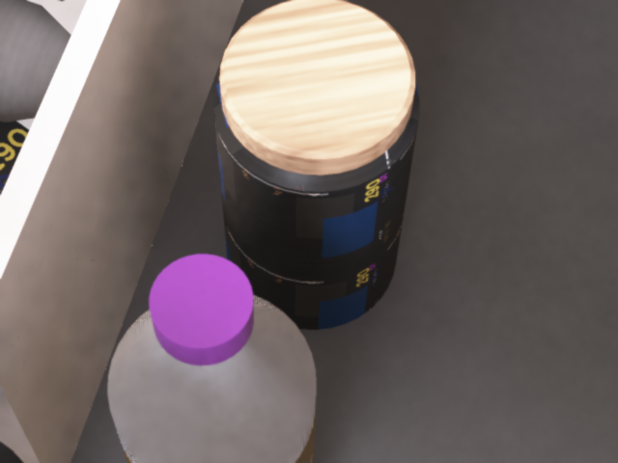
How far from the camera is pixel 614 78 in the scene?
0.68 m

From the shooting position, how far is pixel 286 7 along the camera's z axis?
0.51m

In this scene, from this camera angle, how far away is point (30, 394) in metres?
0.49

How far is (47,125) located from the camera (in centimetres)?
45.8

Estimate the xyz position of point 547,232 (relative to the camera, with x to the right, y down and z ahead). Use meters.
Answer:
(0.113, 0.001, 0.634)

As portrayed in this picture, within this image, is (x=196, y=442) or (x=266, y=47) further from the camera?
(x=266, y=47)

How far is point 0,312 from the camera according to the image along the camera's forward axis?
439 mm

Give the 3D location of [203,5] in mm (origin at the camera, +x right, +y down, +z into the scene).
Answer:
(-48, -103, 612)

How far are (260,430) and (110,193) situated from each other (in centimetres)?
15.3

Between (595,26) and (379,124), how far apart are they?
25.1 centimetres

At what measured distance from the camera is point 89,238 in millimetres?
521

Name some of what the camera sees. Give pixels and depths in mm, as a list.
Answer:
- jar (316, 156): 478 mm

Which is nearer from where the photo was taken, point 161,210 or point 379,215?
point 379,215

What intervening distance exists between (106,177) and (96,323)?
7.2 centimetres

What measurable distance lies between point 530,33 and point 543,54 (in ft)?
0.05

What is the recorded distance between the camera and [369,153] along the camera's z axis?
0.48m

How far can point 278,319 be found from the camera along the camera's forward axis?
0.44m

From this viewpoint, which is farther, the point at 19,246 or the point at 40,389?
the point at 40,389
